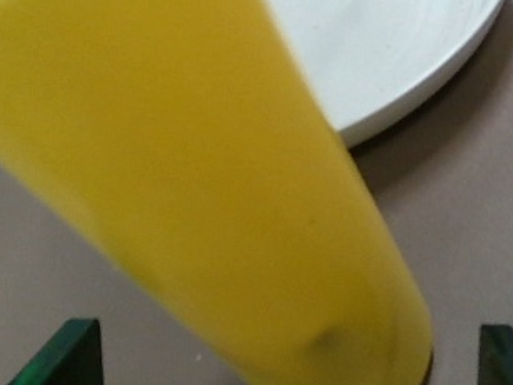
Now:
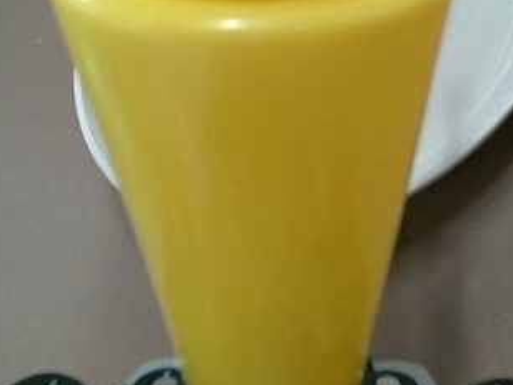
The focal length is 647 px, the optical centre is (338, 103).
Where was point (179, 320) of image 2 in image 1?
moved
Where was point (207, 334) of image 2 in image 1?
moved
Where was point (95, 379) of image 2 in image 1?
hidden
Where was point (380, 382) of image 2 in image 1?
on the gripper
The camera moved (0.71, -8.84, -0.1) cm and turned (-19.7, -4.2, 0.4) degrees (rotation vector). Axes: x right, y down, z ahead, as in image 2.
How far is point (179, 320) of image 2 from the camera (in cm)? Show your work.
Same point in image 1: it moved, so can't triangulate
Depth by eye ≈ 9.6 cm
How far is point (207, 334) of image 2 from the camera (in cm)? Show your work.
Same point in image 1: it moved, so can't triangulate
Depth by eye ≈ 9.3 cm
